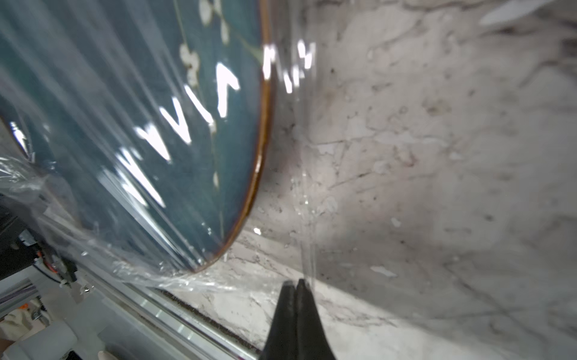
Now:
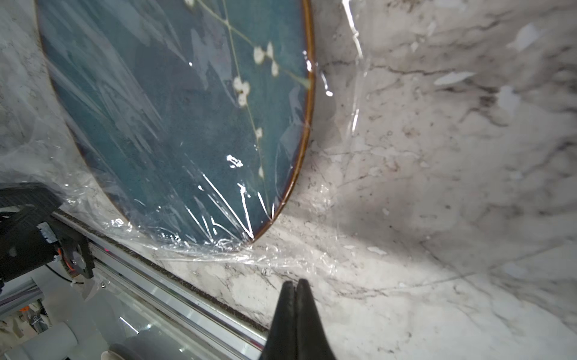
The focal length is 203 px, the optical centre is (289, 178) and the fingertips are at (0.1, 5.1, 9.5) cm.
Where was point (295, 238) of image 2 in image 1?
[278, 252]
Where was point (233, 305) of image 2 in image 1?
[217, 319]
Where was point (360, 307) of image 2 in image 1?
[361, 336]
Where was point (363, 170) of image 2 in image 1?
[363, 165]
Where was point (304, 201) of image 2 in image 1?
[287, 205]
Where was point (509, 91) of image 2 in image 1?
out of view
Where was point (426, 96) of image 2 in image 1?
[465, 46]
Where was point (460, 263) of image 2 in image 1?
[502, 295]
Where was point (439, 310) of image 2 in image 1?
[467, 349]
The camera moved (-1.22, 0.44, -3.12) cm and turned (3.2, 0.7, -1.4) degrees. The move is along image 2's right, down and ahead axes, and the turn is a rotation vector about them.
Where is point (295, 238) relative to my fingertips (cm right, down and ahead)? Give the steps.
Match in image 1: (278, 252)
Lens distortion: small
Corrected for the turn = (278, 252) rotated by (-3.2, -0.7, 1.4) degrees = (273, 265)
Shift in y = 265 - 238 = 27 px
Pixels from centre = 265 - 178 = 87 px
Depth = (focal length * move down - pixels from centre * move ahead) / shift = (203 * 0.44 - 87 * (-3.12)) / 27 = (89.32 - (-271.44)) / 27 = 360.76 / 27 = 13.4 cm
Right of the camera: about 0.4 cm
Down from the camera: about 3.7 cm
From the fingertips = (right, down, depth) - fingertips = (0.4, 3.7, 13.4) - (0.1, 5.1, 9.5) = (0.3, -1.4, 3.9) cm
Between the fingers? no
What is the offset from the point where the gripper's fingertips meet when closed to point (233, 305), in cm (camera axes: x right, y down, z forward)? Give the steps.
Match in image 1: (217, 319)
Lens distortion: small
Corrected for the turn = (217, 319) rotated by (-3.2, -0.7, 1.4) degrees = (207, 335)
Shift in y = 335 - 305 = 30 px
Pixels from centre = 335 - 178 = 157 px
Depth = (focal length * move down - pixels from centre * move ahead) / shift = (203 * 0.44 - 157 * (-3.12)) / 30 = (89.32 - (-489.84)) / 30 = 579.16 / 30 = 19.3 cm
Right of the camera: about -5.3 cm
Down from the camera: about 11.3 cm
From the fingertips = (right, down, depth) - fingertips = (-5.3, 11.3, 19.3) - (0.1, 5.1, 9.5) = (-5.4, 6.2, 9.8) cm
Between the fingers? no
